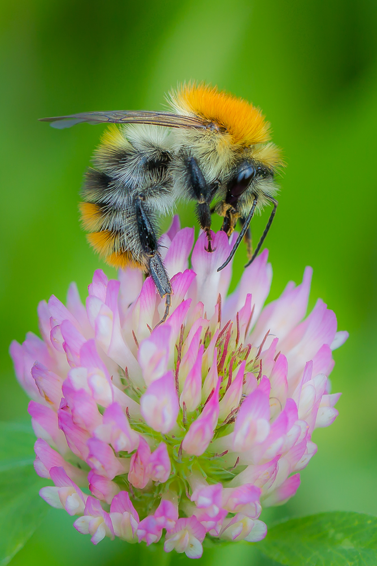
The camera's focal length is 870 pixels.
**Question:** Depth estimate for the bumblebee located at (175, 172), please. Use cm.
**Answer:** 5.7 cm

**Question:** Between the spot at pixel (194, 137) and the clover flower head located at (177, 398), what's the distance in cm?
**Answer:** 1.8 cm

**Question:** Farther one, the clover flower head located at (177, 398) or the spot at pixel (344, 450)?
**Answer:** The spot at pixel (344, 450)

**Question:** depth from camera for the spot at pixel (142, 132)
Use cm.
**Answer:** 5.8 cm

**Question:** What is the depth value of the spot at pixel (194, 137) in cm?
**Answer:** 5.6 cm

